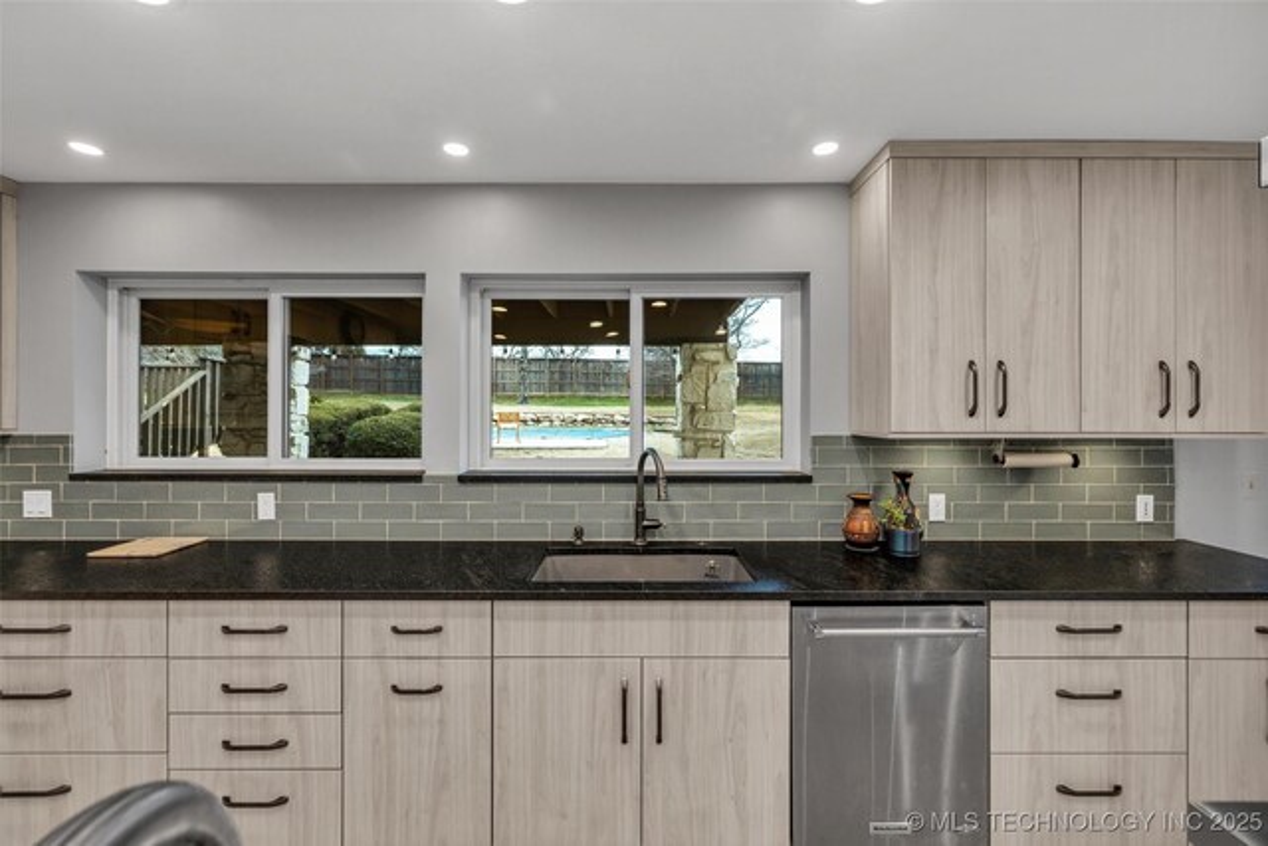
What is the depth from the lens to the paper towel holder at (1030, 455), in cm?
251.0
